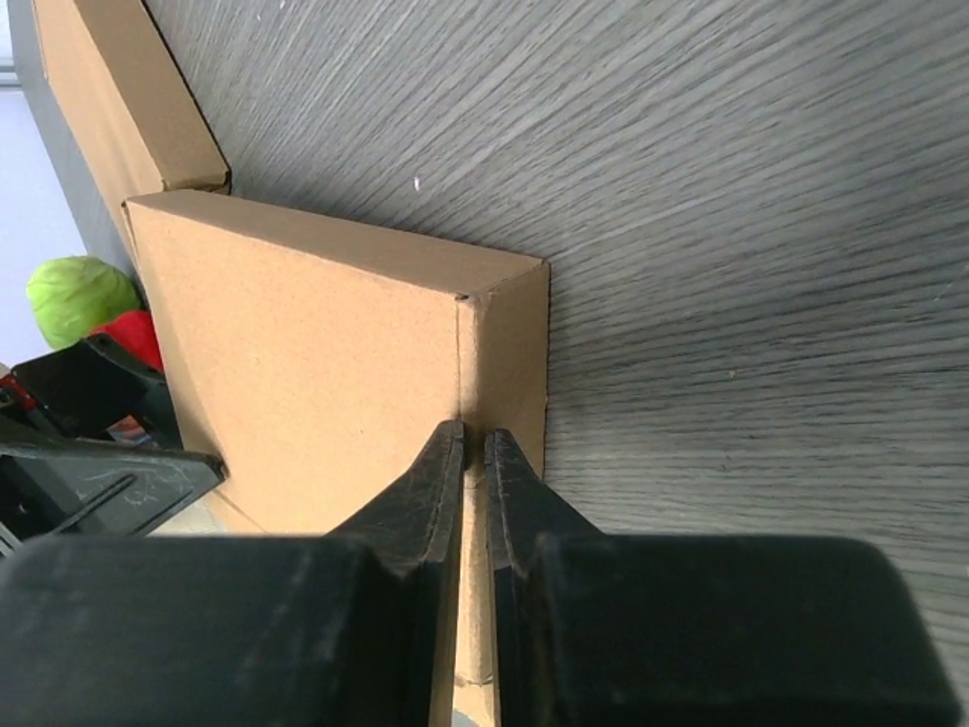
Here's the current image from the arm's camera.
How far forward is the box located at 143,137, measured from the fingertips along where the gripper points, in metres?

Looks like 0.178 m.

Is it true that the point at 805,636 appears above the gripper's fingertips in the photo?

No.

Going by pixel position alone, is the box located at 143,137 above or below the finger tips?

In the photo, the box located at 143,137 is above the finger tips.

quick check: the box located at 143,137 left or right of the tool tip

Should be left.

